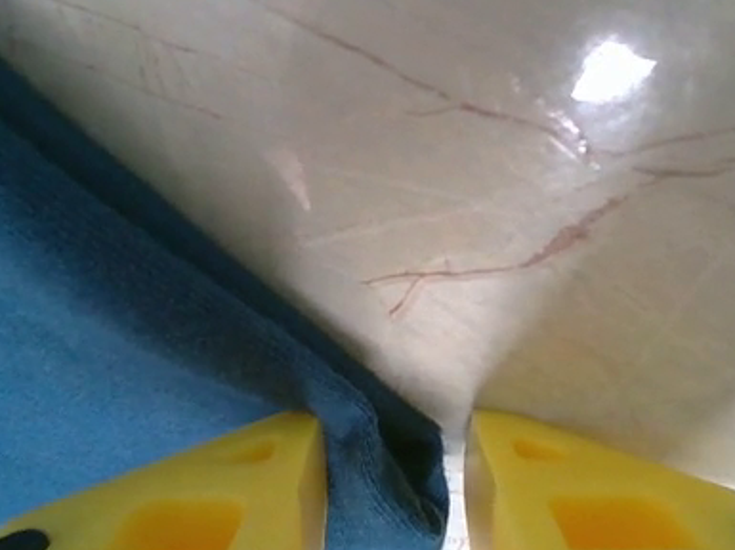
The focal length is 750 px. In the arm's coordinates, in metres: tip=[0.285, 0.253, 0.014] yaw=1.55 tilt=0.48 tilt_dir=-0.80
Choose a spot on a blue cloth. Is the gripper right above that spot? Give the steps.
Blue cloth: pixel (10, 329)
Spot straight below the gripper: (392, 447)
Error right in the picture ≈ -0.044 m
Error up in the picture ≈ 0.016 m
Picture right, in the arm's axes = (cos(yaw), sin(yaw)) = (cos(1.55), sin(1.55)) = (0.021, 1.000)
Picture up, in the arm's axes = (-sin(yaw), cos(yaw)) = (-1.000, 0.021)
Move = error right * picture right + error up * picture up = -0.044 * (0.021, 1.000) + 0.016 * (-1.000, 0.021) = (-0.017, -0.044) m
Goal = tip + move = (0.285, 0.253) + (-0.017, -0.044) = (0.268, 0.209) m
Length of the move = sqrt((-0.017)^2 + (-0.044)^2) = 0.047 m
Lined up (within 0.02 m)? 0.047 >= 0.02, so no
